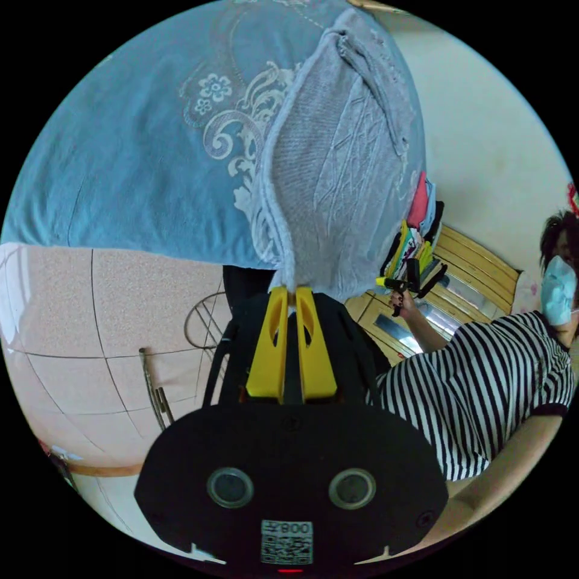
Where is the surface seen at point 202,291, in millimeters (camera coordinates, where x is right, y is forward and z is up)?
(-542, 940, 23)

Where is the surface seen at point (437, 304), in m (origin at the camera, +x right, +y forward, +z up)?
(1.845, 1.681, -0.120)

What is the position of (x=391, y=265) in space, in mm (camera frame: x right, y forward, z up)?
(652, 994, 196)

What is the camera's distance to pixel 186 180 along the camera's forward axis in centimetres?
14.4

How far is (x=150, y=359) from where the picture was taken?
0.862 meters

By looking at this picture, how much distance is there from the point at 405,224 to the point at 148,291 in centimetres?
158.0

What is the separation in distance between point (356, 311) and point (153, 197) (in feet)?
8.043

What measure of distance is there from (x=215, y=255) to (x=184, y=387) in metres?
1.662

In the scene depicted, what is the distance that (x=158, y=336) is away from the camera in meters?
0.850

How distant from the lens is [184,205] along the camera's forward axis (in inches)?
6.30

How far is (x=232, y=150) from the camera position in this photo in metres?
0.159

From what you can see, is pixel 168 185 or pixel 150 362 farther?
pixel 150 362

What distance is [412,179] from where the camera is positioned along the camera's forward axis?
2.393 feet

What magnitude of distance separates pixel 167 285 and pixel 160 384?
92.8cm

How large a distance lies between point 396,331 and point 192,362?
7.727ft

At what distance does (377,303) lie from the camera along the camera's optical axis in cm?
214.2

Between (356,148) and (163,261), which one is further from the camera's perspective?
(163,261)

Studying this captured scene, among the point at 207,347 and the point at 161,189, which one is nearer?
the point at 161,189

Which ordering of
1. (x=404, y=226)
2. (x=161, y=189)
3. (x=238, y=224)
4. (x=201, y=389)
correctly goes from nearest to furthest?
1. (x=161, y=189)
2. (x=238, y=224)
3. (x=404, y=226)
4. (x=201, y=389)

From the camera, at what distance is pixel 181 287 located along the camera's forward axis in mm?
827

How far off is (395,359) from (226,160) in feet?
8.343

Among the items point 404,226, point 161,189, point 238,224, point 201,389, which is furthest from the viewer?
point 201,389

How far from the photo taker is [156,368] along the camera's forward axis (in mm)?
926
